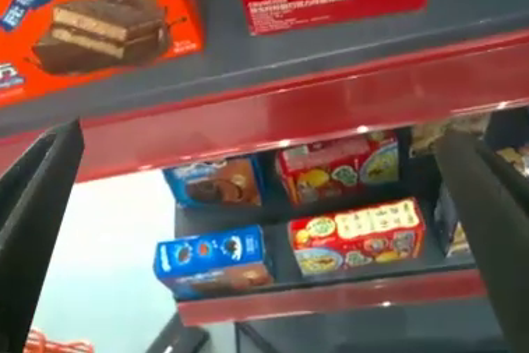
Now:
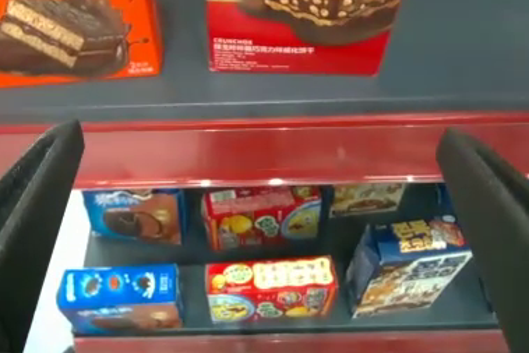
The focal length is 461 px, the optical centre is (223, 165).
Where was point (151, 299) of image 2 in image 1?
[240, 260]
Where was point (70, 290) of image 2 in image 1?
[165, 261]
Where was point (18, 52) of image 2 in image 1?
[71, 53]
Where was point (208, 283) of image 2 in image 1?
[292, 240]
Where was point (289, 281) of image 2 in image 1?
[373, 227]
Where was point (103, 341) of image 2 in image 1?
[203, 303]
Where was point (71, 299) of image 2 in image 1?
[167, 268]
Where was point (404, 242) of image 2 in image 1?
hidden
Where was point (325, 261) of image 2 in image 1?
[409, 203]
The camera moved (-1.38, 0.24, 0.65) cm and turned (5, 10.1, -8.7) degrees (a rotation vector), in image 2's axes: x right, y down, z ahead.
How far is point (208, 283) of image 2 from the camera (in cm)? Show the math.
Match in image 1: (292, 240)
Lens distortion: small
Without the rotation = (292, 240) rotated by (-5, -10.1, 8.7) degrees = (196, 285)
Disparity in x = 196 - 208 = -12 px
Pixels from centre = 196 - 223 = -27 px
Depth = (focal length * move right - pixels from centre * move ahead) / disparity = (461 * (-1.38) - (-27) * 0.65) / (-12) = (-636.18 - (-17.55)) / (-12) = -618.63 / (-12) = 51.6 cm
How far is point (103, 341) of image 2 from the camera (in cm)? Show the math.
Match in image 1: (203, 303)
Lens distortion: small
Without the rotation = (203, 303) rotated by (-5, -10.1, 8.7) degrees = (93, 341)
Disparity in x = 93 - 103 = -10 px
Pixels from centre = 93 - 223 = -130 px
Depth = (focal length * move right - pixels from centre * move ahead) / disparity = (461 * (-1.38) - (-130) * 0.65) / (-10) = (-636.18 - (-84.5)) / (-10) = -551.68 / (-10) = 55.2 cm
